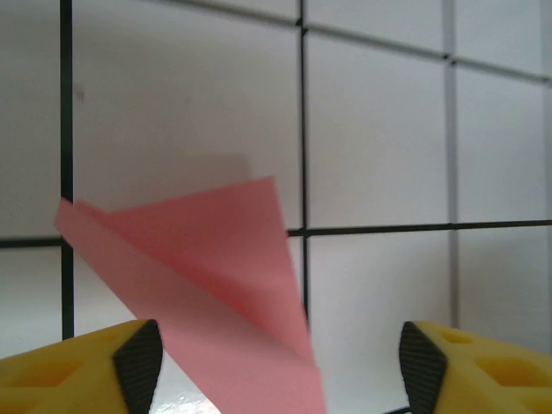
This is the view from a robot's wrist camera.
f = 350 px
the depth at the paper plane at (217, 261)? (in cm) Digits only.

15.1

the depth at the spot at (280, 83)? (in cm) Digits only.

16.4

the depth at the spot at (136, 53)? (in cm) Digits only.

14.0

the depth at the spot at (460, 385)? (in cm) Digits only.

6.5

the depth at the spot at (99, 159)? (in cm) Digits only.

13.4

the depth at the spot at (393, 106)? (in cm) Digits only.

19.1

